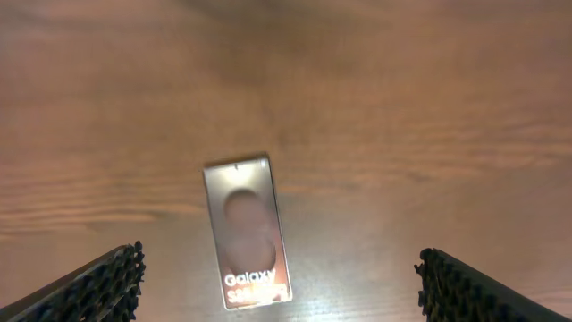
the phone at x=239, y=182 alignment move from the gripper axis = left: 5.6 cm, down: 9.6 cm
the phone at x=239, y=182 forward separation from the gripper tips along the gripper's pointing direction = 21.7 cm
